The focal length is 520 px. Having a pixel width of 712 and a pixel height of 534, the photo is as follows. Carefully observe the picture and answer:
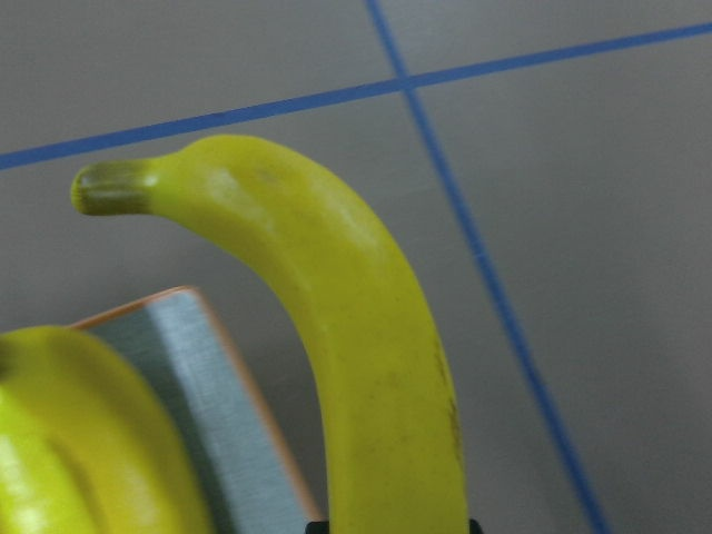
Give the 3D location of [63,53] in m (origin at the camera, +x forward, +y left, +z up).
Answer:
(0.339, 0.193, 0.142)

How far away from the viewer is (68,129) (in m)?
0.325

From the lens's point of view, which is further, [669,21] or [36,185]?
[669,21]

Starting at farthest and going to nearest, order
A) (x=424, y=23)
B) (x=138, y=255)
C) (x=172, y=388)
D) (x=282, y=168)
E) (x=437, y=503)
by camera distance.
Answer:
1. (x=424, y=23)
2. (x=138, y=255)
3. (x=172, y=388)
4. (x=282, y=168)
5. (x=437, y=503)

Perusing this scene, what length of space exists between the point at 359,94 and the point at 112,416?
26.2 centimetres

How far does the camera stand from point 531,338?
331mm

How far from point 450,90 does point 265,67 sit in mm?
132

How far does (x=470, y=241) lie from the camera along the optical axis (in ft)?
1.125

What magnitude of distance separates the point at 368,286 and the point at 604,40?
0.405 meters

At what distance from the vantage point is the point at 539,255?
13.67 inches

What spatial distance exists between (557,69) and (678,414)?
0.848 feet

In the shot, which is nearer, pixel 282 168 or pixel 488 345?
pixel 282 168

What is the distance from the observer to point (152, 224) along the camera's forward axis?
31.7 cm

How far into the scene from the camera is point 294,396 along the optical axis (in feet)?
0.974

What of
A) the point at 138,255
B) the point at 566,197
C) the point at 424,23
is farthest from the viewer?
the point at 424,23

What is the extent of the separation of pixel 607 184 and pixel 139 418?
33.6 centimetres

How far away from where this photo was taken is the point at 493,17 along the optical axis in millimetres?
398

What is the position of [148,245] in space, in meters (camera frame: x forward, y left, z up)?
(0.313, 0.126, 0.014)

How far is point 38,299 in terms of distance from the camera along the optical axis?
296 mm

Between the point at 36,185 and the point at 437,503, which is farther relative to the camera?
the point at 36,185

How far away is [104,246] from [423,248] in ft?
0.646

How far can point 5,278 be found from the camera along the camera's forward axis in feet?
0.974

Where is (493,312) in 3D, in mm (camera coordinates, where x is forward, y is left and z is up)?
(332, -88, -28)
